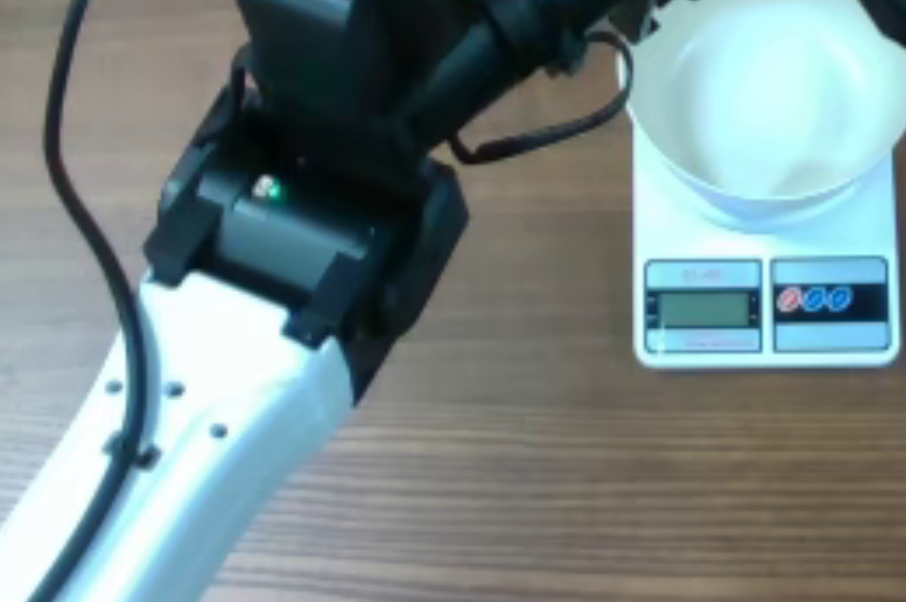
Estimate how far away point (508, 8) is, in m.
0.53
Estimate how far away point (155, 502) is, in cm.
44.6
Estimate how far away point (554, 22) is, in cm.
53.9
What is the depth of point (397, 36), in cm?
47.6
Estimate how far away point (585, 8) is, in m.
0.54
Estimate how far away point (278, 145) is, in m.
0.51
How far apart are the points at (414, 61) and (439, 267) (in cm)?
7.4
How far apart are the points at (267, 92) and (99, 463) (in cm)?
12.7
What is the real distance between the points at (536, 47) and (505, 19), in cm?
1.7
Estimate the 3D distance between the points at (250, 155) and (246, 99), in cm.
2.6
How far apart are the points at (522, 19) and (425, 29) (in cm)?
5.7
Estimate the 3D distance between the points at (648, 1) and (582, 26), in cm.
3.0
